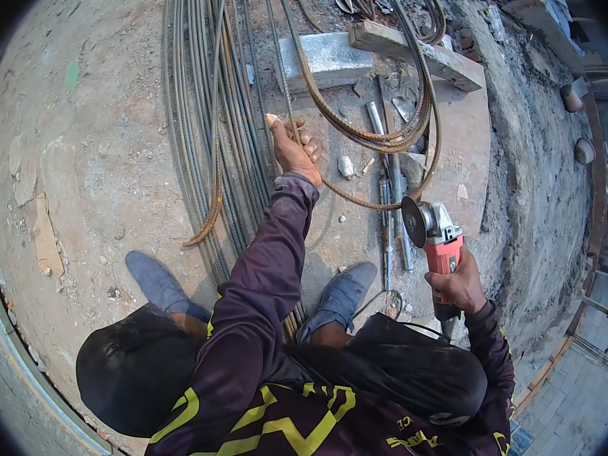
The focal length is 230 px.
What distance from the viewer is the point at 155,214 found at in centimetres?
46.7

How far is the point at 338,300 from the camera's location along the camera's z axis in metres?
0.55

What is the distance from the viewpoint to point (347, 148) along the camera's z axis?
0.54 metres

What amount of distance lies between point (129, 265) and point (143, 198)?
0.531ft

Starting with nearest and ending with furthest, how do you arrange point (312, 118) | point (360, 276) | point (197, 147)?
point (197, 147) < point (312, 118) < point (360, 276)

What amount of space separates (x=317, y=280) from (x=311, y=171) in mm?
321

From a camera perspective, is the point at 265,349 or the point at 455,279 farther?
the point at 455,279

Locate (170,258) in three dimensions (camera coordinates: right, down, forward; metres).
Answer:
(-0.323, 0.072, 0.495)

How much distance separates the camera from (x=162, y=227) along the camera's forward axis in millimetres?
476

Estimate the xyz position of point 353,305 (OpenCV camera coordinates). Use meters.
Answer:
(0.125, 0.200, 0.568)

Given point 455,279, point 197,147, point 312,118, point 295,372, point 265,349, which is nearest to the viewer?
point 265,349

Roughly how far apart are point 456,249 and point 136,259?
2.132ft

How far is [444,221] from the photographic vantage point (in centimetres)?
31.4

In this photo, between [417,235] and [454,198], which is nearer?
[417,235]

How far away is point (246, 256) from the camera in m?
0.31

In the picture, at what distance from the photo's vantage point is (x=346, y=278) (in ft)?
1.87

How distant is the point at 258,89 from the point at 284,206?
29.9cm

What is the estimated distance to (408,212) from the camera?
34.8cm

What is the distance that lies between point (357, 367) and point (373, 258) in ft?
1.12

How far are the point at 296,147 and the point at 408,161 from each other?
0.34 metres

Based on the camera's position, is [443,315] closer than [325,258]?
Yes

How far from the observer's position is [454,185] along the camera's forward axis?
522 mm

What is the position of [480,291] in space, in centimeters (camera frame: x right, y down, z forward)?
(29.0, 10.3, 29.4)
